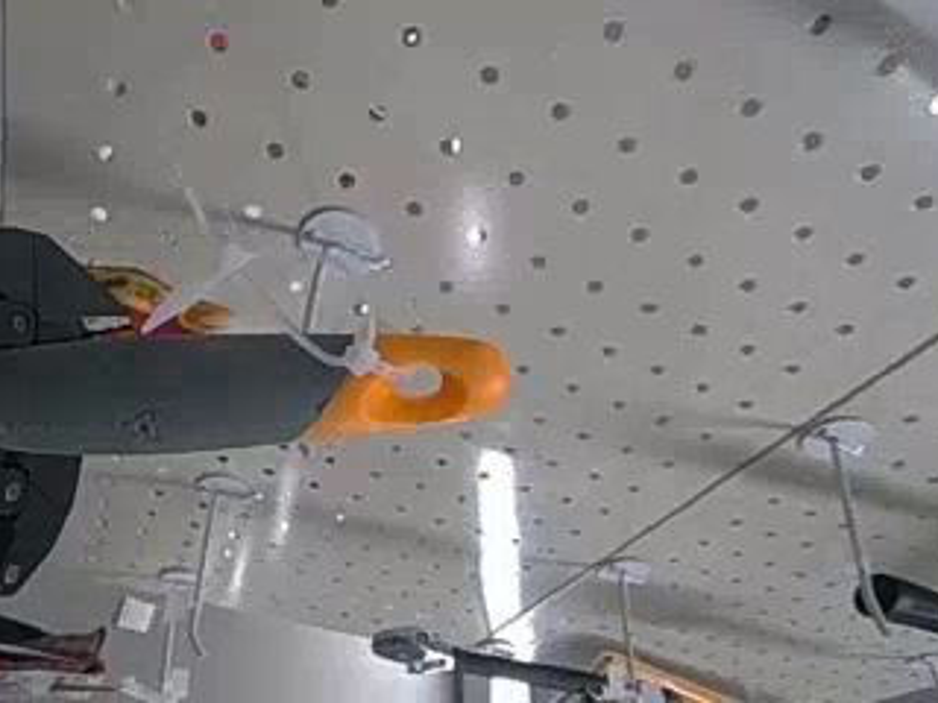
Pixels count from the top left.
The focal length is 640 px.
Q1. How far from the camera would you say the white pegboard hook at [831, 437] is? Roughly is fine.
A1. 335 mm

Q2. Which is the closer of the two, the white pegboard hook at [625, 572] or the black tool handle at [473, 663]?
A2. the black tool handle

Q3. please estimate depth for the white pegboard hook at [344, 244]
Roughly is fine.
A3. 264 mm

